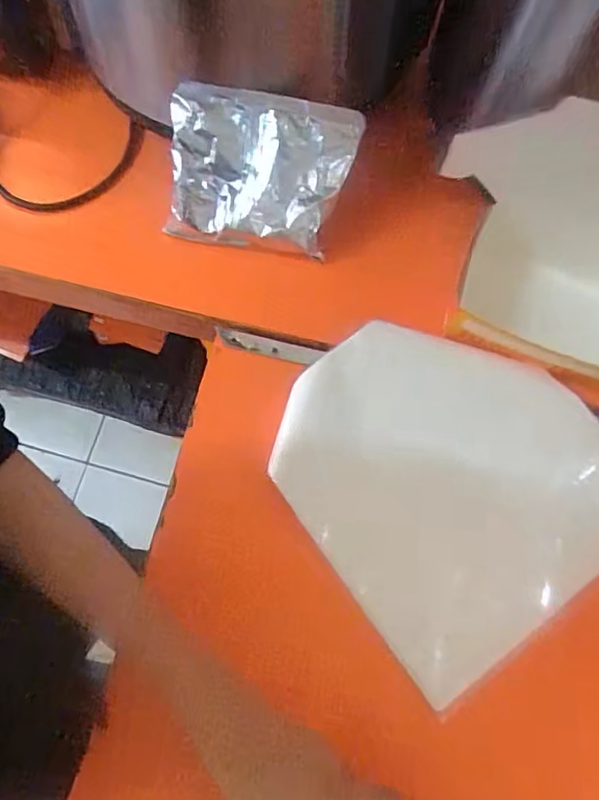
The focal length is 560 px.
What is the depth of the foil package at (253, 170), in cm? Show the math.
Edge pixels: (170, 100), (365, 129)
Physical size: about 18.3 cm
Size in pixels = sqrt((365 - 170)^2 + (129 - 100)^2) = 197 px
Distance = focal length * physical size / size in pixels = 560 * 18.3 / 197 = 52.0 cm
